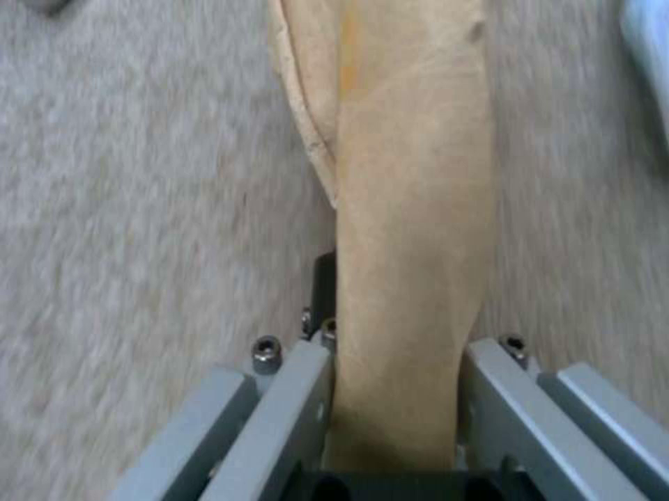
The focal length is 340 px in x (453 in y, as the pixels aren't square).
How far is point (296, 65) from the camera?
0.113 m

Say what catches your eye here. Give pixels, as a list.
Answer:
- tan paper bag [412,209]
- beige carpet [139,209]

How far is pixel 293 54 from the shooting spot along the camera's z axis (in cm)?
11.4
